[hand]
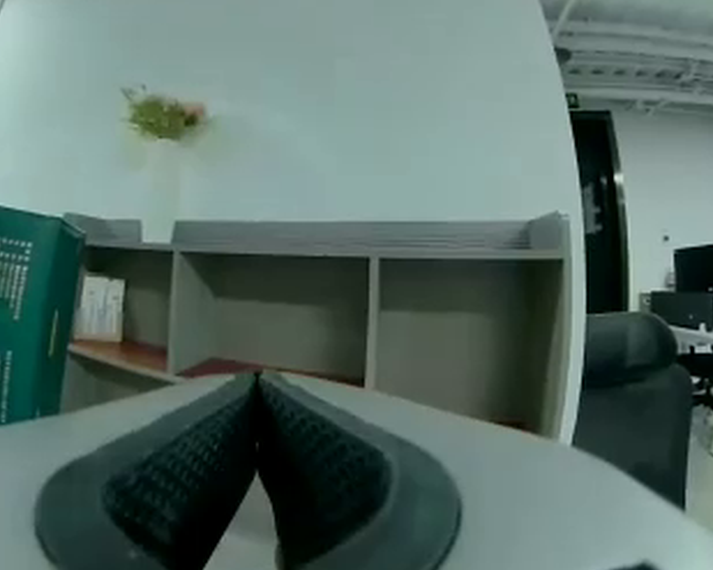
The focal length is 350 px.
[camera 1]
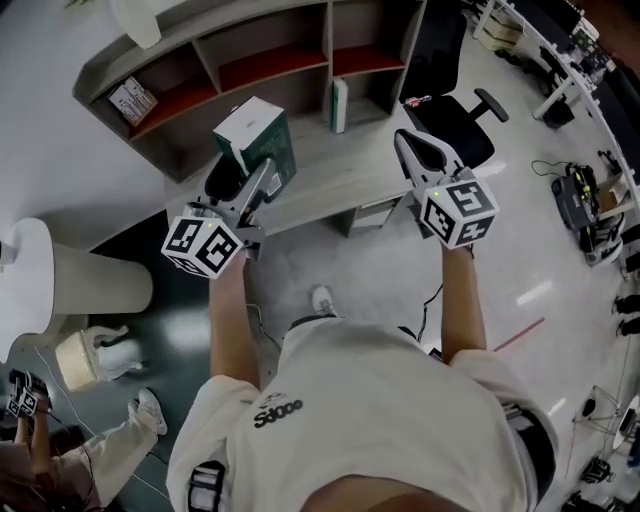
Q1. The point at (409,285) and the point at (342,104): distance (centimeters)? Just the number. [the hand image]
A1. 34

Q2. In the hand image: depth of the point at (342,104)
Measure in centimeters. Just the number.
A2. 59

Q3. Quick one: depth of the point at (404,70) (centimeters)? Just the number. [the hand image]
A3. 58

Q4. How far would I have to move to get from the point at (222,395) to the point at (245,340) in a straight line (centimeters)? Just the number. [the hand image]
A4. 56

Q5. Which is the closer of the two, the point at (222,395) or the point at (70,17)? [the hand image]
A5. point at (222,395)

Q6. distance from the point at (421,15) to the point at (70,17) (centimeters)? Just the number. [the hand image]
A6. 110

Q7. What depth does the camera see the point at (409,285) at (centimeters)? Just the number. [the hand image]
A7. 60

